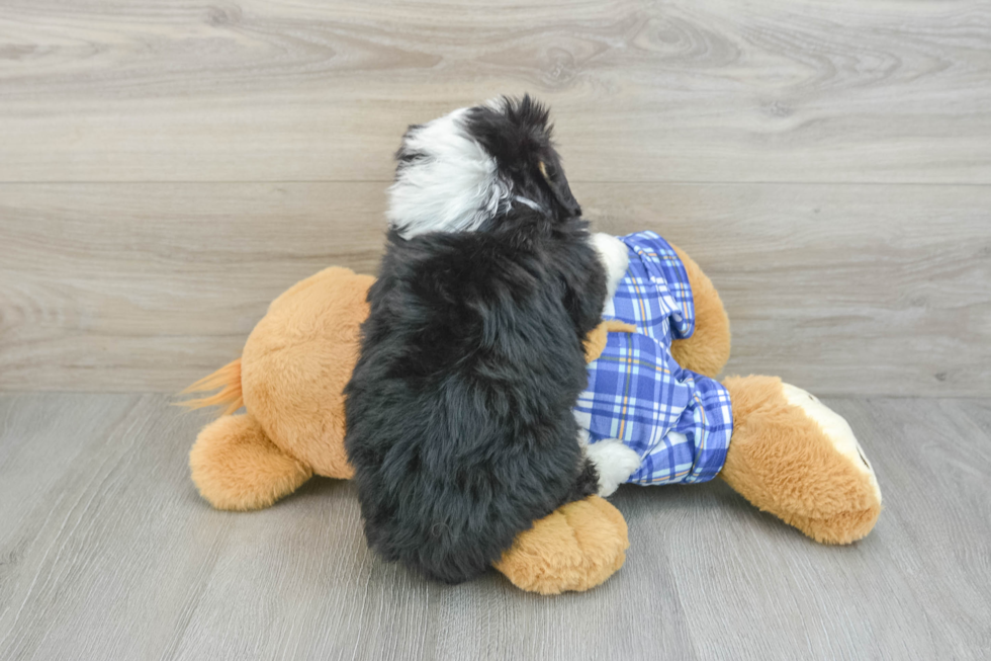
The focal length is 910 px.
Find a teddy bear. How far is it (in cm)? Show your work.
Position in the image: (613, 414)
Edges: (188, 389), (856, 439)
Size in pixels = √((856 - 188)² + (439 - 389)²) = 670 px
Real size ≈ 45.4 cm
Depth = focal length · real size / size in pixels = 910 · 45.4 / 670 = 61.7 cm
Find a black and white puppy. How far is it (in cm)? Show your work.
Position in the image: (474, 343)
Edges: (446, 578), (507, 100)
Size in pixels = √((507 - 446)² + (578 - 100)²) = 482 px
Real size ≈ 27.9 cm
Depth = focal length · real size / size in pixels = 910 · 27.9 / 482 = 52.7 cm
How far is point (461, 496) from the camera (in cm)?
52.3
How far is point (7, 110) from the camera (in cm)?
72.4
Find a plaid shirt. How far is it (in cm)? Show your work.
Position in the image: (653, 376)
Edges: (635, 234), (669, 483)
Size in pixels = √((669 - 635)² + (483 - 234)²) = 251 px
Real size ≈ 16.9 cm
Depth = focal length · real size / size in pixels = 910 · 16.9 / 251 = 61.3 cm
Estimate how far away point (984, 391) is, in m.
0.79
